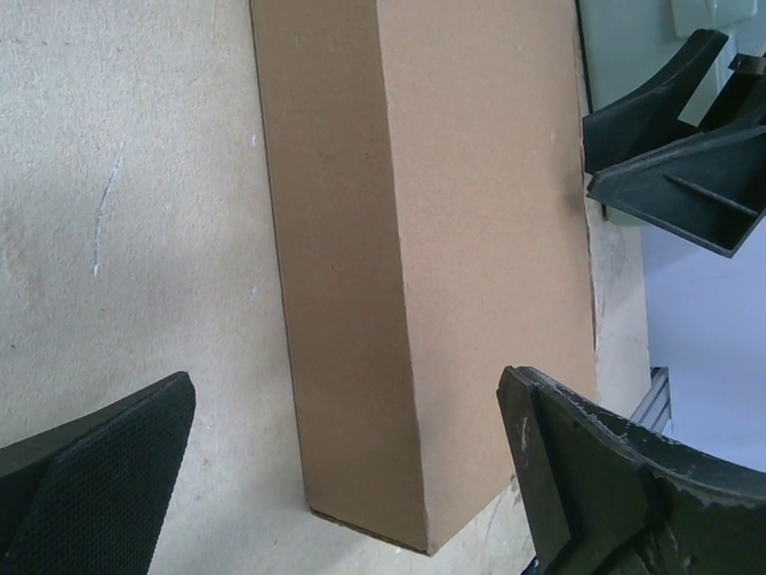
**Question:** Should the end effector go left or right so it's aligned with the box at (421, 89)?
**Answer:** Right.

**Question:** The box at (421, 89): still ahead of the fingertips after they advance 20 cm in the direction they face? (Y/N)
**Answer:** N.

